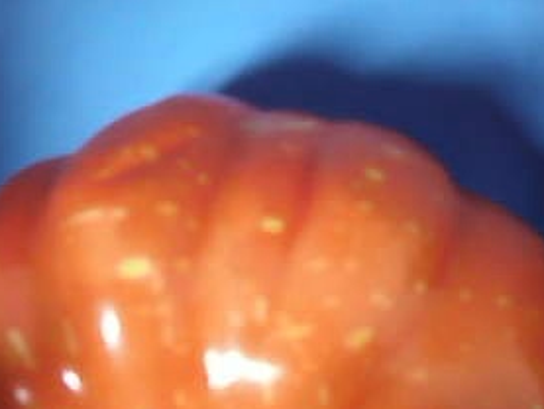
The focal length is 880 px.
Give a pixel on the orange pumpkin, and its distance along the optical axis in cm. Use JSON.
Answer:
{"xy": [260, 343], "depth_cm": 7.6}

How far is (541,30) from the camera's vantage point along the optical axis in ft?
0.377

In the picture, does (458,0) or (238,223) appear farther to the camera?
(458,0)

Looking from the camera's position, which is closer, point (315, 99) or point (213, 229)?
point (213, 229)

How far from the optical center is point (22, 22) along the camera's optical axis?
116 mm

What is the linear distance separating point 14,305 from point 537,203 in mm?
77

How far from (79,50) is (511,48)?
5.9cm

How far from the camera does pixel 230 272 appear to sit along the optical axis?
3.06 inches

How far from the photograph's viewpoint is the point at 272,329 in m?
0.076

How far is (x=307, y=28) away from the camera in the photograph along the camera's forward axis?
12.3cm

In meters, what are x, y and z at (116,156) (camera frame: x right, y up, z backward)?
(-0.015, 0.005, -0.085)

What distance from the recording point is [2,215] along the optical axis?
8.8 centimetres

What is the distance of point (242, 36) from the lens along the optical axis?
12.4 cm

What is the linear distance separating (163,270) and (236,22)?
55mm

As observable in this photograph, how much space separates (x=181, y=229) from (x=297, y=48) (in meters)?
0.052

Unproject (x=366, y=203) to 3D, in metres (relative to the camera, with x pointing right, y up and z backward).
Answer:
(0.009, 0.000, -0.082)

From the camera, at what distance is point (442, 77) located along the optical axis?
0.405ft
